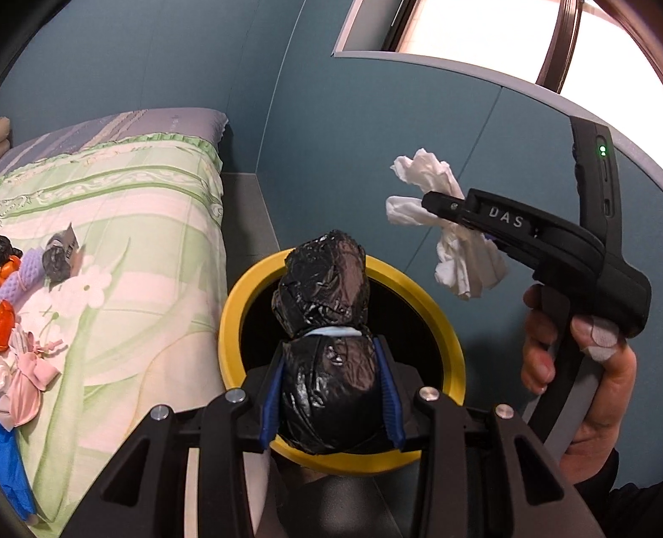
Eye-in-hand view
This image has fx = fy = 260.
Compared with the spot at pixel (311, 361), the spot at pixel (379, 198) is farther from the lens by 43 centimetres.
Comparing the green floral cover seen at (134, 231) with the spot at pixel (247, 416), the object at greater depth is the green floral cover seen at (134, 231).
From the viewpoint of this photo, the yellow-rimmed bin seen at (442, 316) is 31 centimetres away.
Between the spot at pixel (134, 209) and the spot at pixel (525, 284), the one closer to the camera is the spot at pixel (525, 284).
